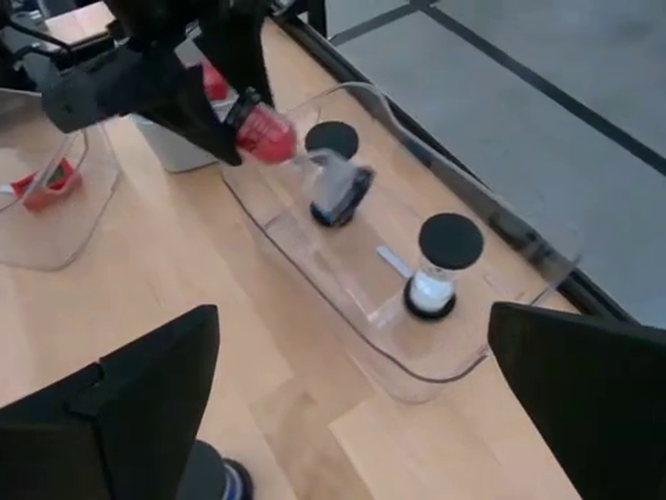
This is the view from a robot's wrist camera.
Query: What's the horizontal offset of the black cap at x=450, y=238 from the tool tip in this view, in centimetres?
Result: It comes to 8.5 cm to the right.
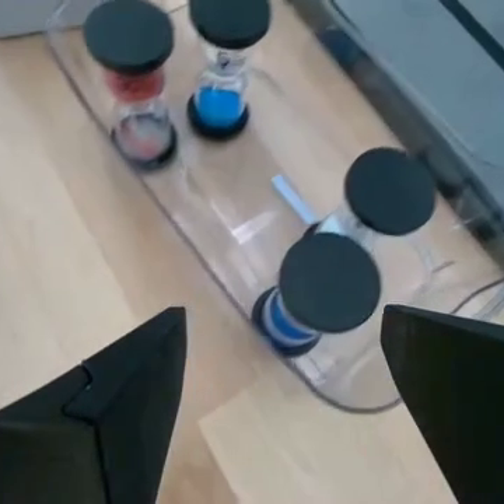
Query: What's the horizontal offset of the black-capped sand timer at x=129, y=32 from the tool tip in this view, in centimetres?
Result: It comes to 7.2 cm to the left.
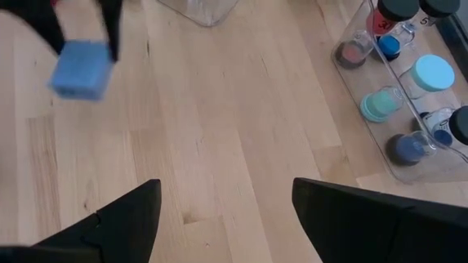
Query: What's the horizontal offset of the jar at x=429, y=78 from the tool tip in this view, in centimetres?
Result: It comes to 23.4 cm to the right.
